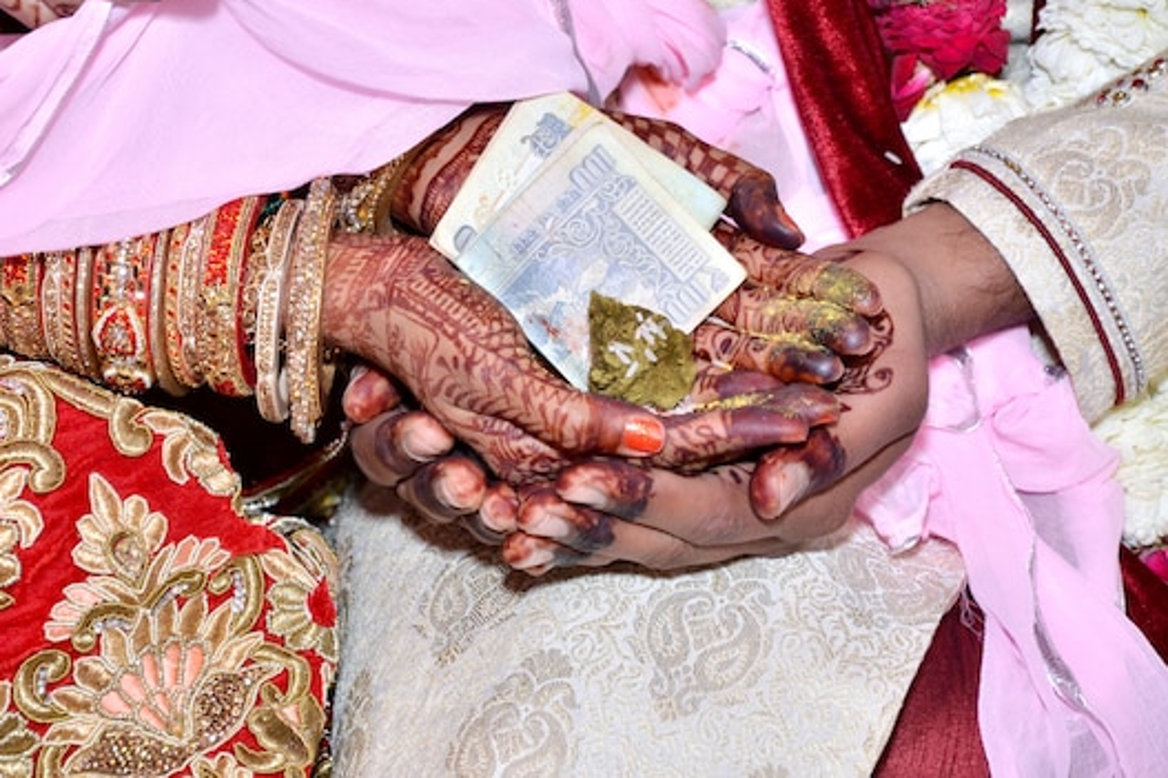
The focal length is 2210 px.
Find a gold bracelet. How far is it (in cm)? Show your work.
Position in the image: (309, 313)
Endpoints: (302, 442), (315, 180)
Size in pixels = sqrt((315 - 302)**2 + (442 - 180)**2) = 262 px
Physical size ~ 7.9 cm
Depth = focal length * physical size / size in pixels = 2210 * 7.9 / 262 = 66.6 cm
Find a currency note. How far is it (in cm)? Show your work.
Position in the image: (595, 249)
Endpoints: (459, 247), (739, 264)
Size in pixels = sqrt((739 - 459)**2 + (264 - 247)**2) = 281 px
Physical size ~ 8.6 cm
Depth = focal length * physical size / size in pixels = 2210 * 8.6 / 281 = 67.6 cm
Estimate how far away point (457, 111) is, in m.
0.696
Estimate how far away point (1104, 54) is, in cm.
75.9
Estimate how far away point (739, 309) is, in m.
0.681
